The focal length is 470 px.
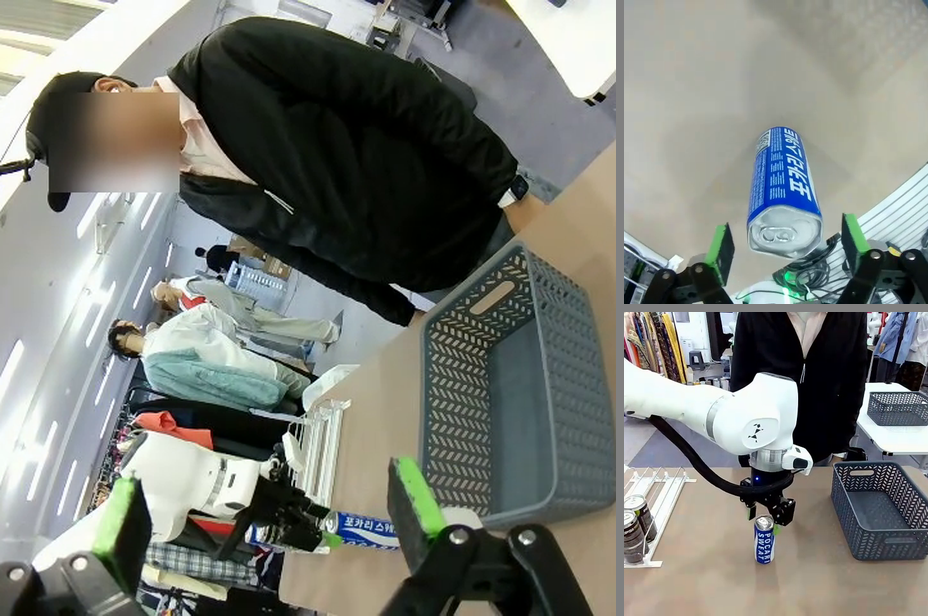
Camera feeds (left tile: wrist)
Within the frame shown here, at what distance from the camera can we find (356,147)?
72.5cm

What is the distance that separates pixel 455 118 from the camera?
26.91 inches

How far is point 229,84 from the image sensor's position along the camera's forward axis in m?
0.649

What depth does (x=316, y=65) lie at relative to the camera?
633mm

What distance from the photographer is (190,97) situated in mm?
667

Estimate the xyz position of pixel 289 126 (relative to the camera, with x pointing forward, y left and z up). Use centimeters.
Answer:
(67.9, 2.5, 27.7)

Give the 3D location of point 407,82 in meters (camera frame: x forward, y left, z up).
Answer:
(0.655, -0.157, 0.345)

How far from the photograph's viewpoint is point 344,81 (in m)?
0.645

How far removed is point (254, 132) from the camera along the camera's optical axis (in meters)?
0.688

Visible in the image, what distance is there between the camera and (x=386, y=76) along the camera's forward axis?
0.648 m

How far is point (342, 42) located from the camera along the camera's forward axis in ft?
2.094

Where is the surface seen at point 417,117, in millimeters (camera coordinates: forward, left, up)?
(681, -175, 297)
